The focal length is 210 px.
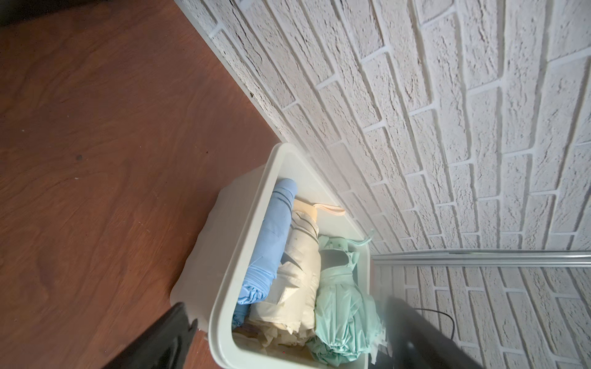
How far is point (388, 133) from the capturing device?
46.8cm

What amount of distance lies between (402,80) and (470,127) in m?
0.172

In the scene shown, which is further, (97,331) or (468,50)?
(468,50)

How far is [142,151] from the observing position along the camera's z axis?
0.259m

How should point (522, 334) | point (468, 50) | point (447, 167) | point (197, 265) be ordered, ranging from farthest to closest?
point (522, 334) > point (447, 167) > point (468, 50) > point (197, 265)

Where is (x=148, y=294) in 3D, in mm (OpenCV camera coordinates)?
(-164, 112, 238)

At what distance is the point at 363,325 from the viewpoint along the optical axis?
0.296m

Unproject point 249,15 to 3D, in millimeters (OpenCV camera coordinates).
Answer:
(-72, -285, 360)

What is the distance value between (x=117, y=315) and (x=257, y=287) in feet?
0.519

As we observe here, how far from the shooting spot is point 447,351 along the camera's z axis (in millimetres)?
63

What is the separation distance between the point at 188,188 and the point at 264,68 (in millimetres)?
277

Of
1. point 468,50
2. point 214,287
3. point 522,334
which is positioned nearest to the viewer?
point 214,287

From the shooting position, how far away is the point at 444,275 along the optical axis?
29.19 inches

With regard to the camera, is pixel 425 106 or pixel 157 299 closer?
pixel 157 299

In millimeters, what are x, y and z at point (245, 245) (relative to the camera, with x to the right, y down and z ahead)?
(-39, 44, 175)

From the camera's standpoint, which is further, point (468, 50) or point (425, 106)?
point (425, 106)

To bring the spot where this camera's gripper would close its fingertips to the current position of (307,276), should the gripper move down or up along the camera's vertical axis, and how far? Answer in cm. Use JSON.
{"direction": "down", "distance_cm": 4.9}

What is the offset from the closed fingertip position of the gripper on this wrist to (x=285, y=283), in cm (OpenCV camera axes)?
(-0.6, 4.6, 13.2)

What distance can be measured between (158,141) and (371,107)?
0.392 meters

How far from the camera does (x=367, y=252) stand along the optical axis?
40.8 cm

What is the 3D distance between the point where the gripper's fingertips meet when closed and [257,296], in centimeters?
11.4

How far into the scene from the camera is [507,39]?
308mm

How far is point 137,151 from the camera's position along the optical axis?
10.03 inches

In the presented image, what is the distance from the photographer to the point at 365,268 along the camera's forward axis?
392 millimetres

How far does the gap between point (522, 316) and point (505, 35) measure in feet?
2.280

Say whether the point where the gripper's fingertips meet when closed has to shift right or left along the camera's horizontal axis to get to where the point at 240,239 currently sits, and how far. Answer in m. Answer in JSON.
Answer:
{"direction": "left", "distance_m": 0.044}

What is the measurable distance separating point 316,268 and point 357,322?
0.291ft
